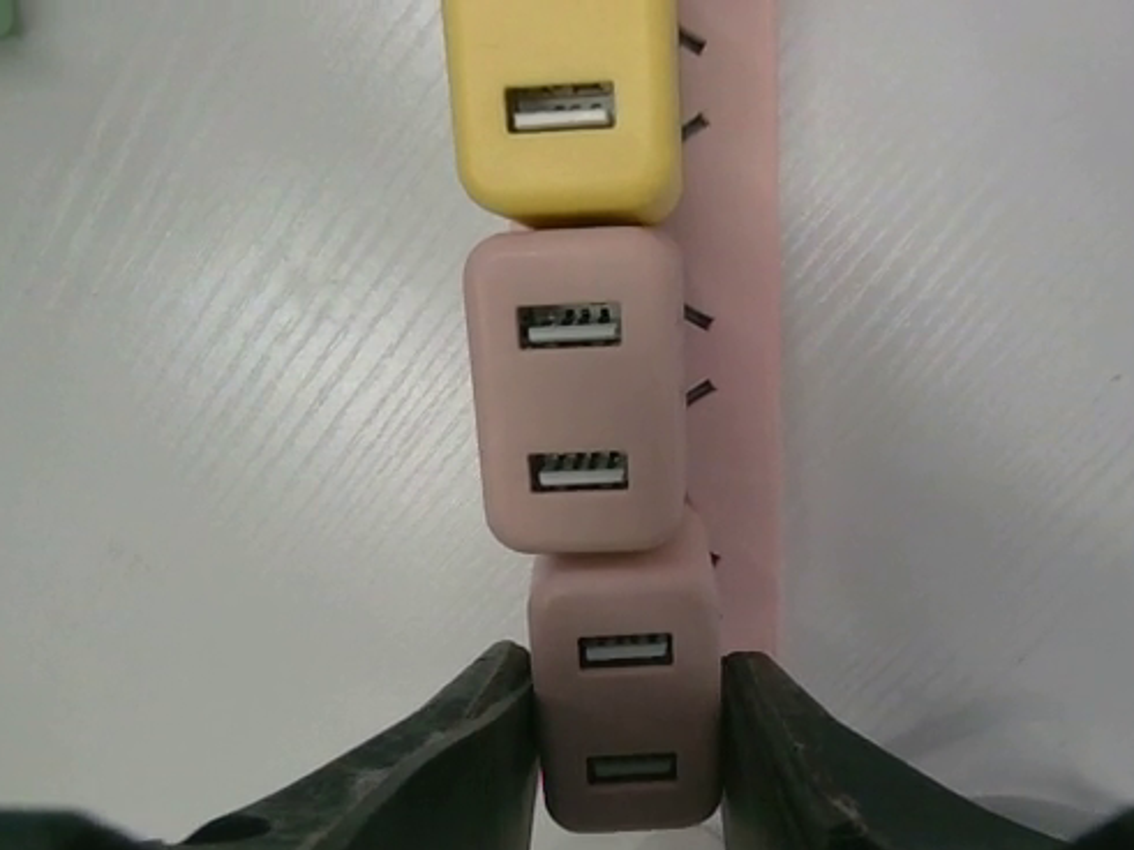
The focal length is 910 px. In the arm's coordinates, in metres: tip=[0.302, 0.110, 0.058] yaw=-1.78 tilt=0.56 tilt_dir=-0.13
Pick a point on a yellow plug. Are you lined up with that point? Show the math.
Yellow plug: pixel (567, 125)
Spot straight below the gripper: (630, 660)
Gap right in the image ≈ -0.006 m
Gap up in the image ≈ 0.077 m
Image right, in the arm's axes = (cos(yaw), sin(yaw)) = (cos(-1.78), sin(-1.78)) = (-0.208, -0.978)
Image up, in the arm's axes = (-sin(yaw), cos(yaw)) = (0.978, -0.208)
Move = gap right × image right + gap up × image up = -0.006 × (-0.208, -0.978) + 0.077 × (0.978, -0.208) = (0.077, -0.010) m
Goal = tip + move = (0.302, 0.110) + (0.077, -0.010) = (0.379, 0.100) m
Distance to move = √(0.077² + (-0.010)²) = 0.078 m
Lined up (within 0.02 m)? 0.078 ≥ 0.02, so no
